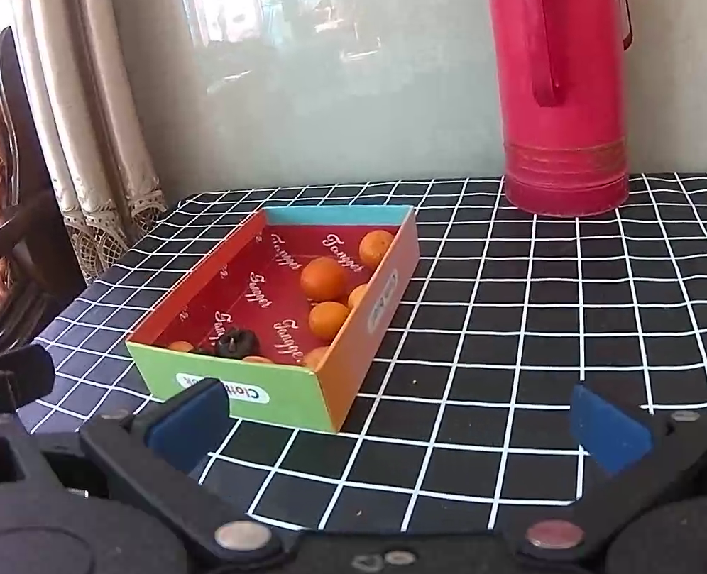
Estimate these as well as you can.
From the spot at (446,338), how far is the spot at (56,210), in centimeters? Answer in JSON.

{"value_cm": 74.8}

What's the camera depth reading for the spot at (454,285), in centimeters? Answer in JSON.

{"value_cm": 46.5}

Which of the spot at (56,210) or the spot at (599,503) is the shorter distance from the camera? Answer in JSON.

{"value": "spot at (599,503)"}

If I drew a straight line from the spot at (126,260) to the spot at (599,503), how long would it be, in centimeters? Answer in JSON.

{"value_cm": 67.2}

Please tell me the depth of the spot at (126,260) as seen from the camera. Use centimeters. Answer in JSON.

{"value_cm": 64.4}

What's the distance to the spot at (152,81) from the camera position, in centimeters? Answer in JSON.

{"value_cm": 78.3}

